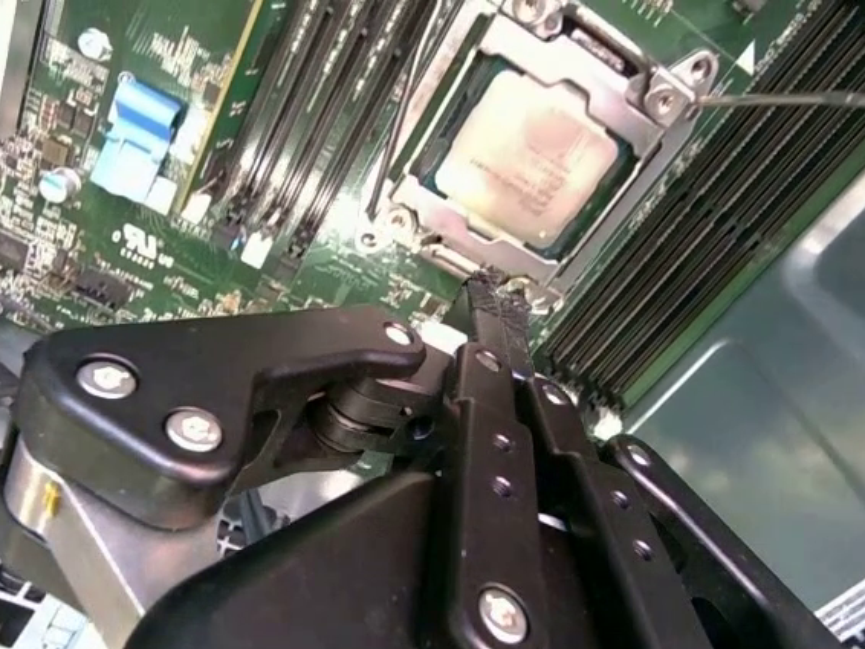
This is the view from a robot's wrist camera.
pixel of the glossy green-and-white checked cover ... can't see any glossy green-and-white checked cover
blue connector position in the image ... <139, 129>
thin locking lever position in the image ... <804, 100>
